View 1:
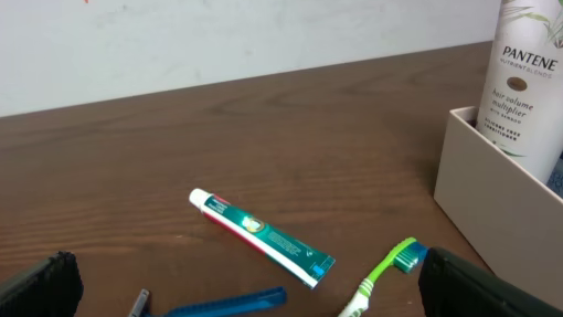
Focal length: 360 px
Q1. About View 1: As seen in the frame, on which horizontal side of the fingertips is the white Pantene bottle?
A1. right

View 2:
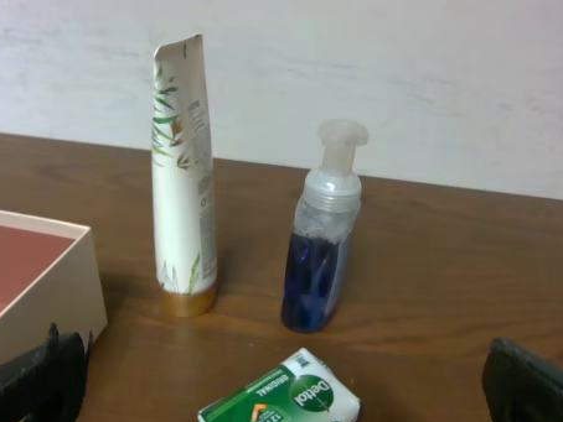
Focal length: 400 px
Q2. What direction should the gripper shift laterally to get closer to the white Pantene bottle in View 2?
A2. left

